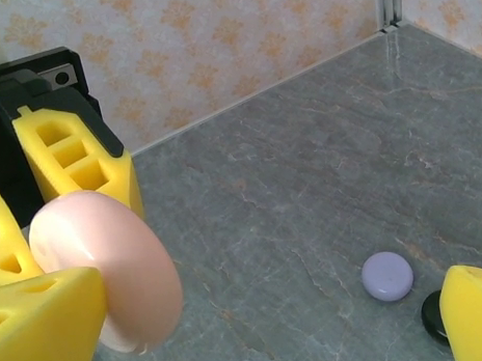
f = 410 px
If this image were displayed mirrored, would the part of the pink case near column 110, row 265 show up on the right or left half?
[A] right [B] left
A
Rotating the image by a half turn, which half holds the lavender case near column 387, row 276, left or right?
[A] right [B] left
B
